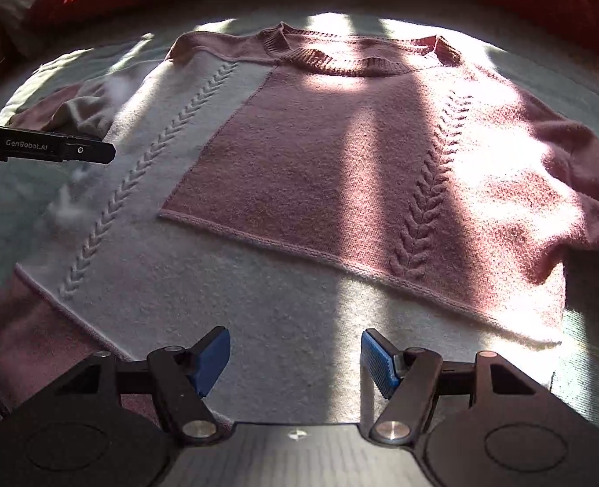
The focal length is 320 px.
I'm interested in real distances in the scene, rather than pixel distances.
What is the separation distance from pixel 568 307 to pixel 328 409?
171 mm

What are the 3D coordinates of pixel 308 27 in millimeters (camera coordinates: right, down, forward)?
(12, -279, 358)

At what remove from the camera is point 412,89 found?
25.4 centimetres

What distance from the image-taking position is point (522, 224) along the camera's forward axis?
177mm

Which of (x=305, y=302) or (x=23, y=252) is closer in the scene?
(x=305, y=302)

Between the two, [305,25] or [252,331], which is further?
[305,25]

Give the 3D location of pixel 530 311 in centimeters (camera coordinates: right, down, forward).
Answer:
(13.8, 3.8, 15.7)

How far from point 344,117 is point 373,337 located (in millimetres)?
182

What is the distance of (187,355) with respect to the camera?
0.333ft

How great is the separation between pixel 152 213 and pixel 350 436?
0.221 m

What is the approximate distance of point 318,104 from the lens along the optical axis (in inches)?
10.30

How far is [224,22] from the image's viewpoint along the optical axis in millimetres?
415

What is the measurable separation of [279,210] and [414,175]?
0.307 feet

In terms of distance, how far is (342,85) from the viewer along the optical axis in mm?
273

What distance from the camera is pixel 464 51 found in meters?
0.296

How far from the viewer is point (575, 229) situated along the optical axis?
159 millimetres

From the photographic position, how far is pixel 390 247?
0.187m

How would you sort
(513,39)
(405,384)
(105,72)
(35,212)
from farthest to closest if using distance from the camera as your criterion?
(105,72) → (513,39) → (35,212) → (405,384)

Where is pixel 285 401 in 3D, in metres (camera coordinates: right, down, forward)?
(-0.007, 0.082, 0.158)

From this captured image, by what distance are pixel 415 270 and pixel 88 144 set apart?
9.83 inches

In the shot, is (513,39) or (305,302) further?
(513,39)

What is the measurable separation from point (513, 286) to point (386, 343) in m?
0.111

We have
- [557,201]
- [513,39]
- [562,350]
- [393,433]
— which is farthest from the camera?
[513,39]
